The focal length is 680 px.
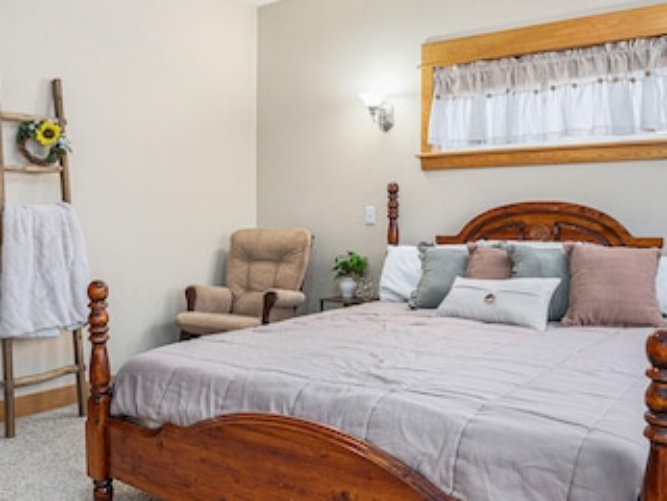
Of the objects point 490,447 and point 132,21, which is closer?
point 490,447

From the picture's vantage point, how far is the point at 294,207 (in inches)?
206

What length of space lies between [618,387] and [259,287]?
314cm

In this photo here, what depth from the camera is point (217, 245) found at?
17.0 feet

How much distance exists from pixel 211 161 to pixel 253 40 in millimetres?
1095

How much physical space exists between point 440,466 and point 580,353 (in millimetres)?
972

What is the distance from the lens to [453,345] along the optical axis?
276 centimetres

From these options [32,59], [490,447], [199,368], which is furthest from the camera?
[32,59]

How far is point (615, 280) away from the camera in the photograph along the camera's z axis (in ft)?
10.4

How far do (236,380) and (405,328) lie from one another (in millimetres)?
1015

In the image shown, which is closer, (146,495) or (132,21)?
(146,495)

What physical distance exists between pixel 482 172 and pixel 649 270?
1362mm

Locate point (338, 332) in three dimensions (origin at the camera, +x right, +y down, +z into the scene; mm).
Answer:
(26, 360, 3049)

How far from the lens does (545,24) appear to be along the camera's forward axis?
13.1 ft

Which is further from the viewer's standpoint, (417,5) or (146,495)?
(417,5)

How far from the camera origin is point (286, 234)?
189 inches

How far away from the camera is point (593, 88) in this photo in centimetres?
385

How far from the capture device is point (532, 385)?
2.11 m

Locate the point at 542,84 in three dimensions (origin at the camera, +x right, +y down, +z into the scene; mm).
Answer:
(1270, -1006, 4022)

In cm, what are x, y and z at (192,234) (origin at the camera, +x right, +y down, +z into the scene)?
(-102, -12, 497)

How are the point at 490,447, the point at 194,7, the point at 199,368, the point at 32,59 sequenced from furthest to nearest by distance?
1. the point at 194,7
2. the point at 32,59
3. the point at 199,368
4. the point at 490,447

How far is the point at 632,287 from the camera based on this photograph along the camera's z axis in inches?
124

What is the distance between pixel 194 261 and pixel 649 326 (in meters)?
3.13
